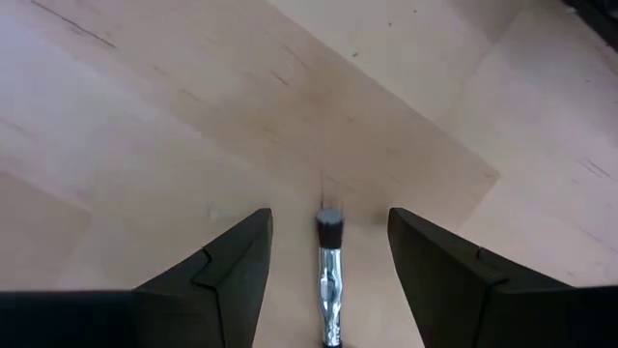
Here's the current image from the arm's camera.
Q1. how far away is the surface at [381, 272] from the surface at [94, 64]
A rough figure will do. Tell me briefly.
A1. Just about 12 centimeters.

Q2. the surface at [373, 313] or the surface at [94, 64] nearer to camera
Tell me briefly.
A2. It's the surface at [94, 64].

Q3. I'd like the distance from the camera to the surface at [229, 299]. A rough figure will do. Tell me briefly.
A3. Approximately 7 centimeters.

Q4. How far away does the surface at [426, 29] sit from the point where this was shot? A rough figure will do. Tell me briefly.
A4. Roughly 10 centimeters from the viewpoint.

Q5. I need to know if the surface at [381, 272] is closer than 20 centimeters to the camera. True or false?
A5. true

Q6. Is the surface at [164, 239] more distant from the camera than 15 centimeters? True or false?
A6. false

Q7. Camera-to-surface at [285, 265] range? A rough figure will do. Tell me briefly.
A7. Somewhere near 12 centimeters.

